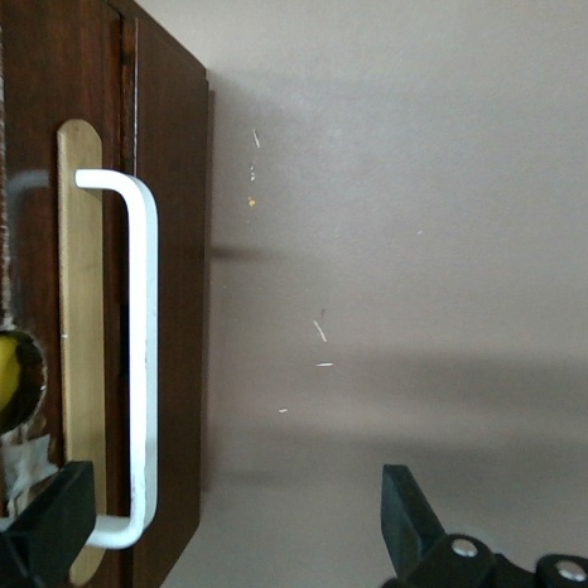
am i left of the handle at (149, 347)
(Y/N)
N

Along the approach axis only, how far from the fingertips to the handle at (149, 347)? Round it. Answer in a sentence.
Ignoring sideways offset, the handle at (149, 347) is ahead of the fingertips along the tool axis by 4cm.

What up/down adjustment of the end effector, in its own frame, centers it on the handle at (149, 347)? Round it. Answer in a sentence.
For the arm to point straight at the handle at (149, 347), its up/down shift in the gripper's own frame is 4cm up.

